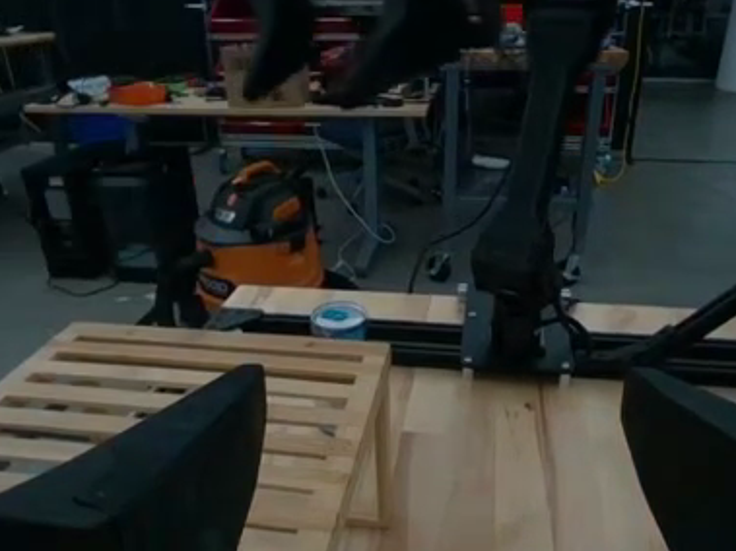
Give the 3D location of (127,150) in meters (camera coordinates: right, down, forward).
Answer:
(-1.119, -0.582, 3.005)

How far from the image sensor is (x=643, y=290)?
8.838 ft

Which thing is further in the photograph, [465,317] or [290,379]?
[465,317]

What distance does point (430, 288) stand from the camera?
2.779 meters

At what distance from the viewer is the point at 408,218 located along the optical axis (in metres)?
3.524

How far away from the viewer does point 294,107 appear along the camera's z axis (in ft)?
9.842

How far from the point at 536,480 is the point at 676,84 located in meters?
6.804

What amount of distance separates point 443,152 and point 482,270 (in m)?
2.474

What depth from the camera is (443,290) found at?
2765 mm

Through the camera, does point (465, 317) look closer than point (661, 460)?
No

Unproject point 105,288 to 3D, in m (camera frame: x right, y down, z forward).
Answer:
(-1.173, 0.059, 2.880)

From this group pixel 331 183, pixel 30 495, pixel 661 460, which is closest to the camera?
pixel 30 495

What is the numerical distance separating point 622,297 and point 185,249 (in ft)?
6.333

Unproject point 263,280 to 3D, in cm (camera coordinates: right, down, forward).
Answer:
(-37.7, 1.9, 230.7)

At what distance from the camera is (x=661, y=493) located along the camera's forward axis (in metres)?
0.093

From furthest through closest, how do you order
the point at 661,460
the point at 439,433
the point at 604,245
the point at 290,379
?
the point at 604,245, the point at 439,433, the point at 290,379, the point at 661,460

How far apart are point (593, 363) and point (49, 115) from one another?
332.8 cm

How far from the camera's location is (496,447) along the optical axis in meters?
0.593

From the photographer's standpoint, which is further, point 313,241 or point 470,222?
point 470,222

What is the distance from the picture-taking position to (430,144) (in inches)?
140.72

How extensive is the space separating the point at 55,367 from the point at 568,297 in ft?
1.970

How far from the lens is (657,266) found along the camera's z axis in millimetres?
2898

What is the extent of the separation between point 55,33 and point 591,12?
414.2 centimetres
